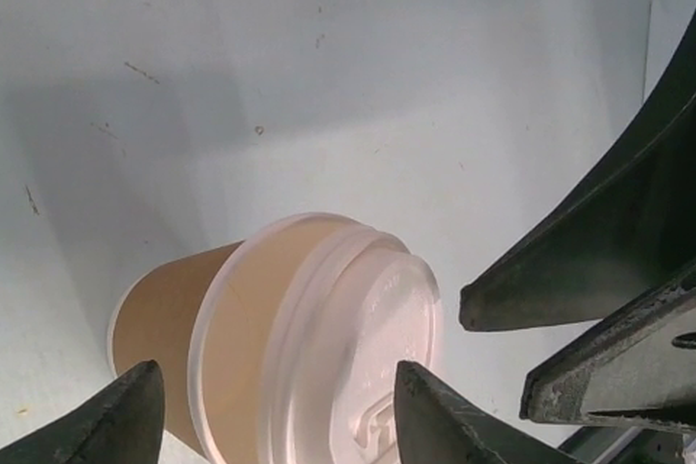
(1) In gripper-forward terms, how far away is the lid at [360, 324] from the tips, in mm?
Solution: About 19 mm
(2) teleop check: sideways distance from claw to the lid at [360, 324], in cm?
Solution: 2.2 cm to the right
